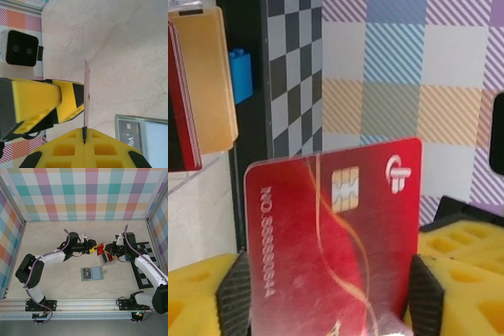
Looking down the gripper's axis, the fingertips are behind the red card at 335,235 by 0.008 meters.
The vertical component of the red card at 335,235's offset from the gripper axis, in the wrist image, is 0.005 meters up.
